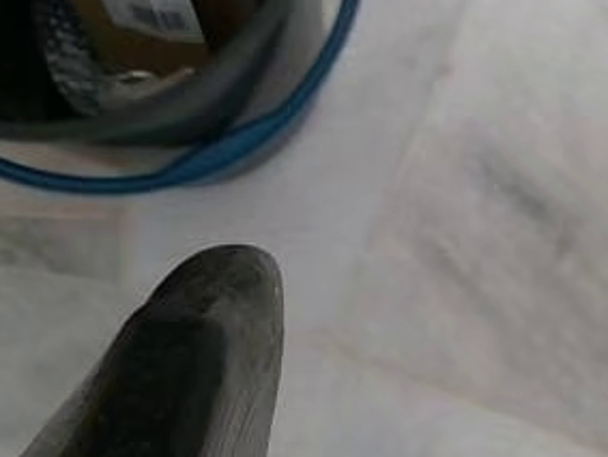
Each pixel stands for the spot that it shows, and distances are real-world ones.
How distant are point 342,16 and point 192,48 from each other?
14.6 centimetres

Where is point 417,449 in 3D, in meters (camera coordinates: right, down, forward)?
(0.087, 0.170, 0.671)

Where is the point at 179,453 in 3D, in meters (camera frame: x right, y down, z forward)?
(-0.009, 0.016, 0.062)

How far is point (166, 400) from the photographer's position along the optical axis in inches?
2.54

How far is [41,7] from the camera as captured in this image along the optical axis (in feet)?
2.169

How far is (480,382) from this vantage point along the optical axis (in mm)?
674

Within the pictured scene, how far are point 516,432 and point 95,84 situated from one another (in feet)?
1.380

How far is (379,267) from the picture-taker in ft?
2.282

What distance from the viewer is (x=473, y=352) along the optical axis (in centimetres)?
67.9

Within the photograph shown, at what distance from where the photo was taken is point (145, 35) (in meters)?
0.617

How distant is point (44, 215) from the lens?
0.733 metres

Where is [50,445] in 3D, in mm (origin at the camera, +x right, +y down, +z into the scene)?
(-18, 15, 63)

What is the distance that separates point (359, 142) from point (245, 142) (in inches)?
7.50

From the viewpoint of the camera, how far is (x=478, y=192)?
698mm

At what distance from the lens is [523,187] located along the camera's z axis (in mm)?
696
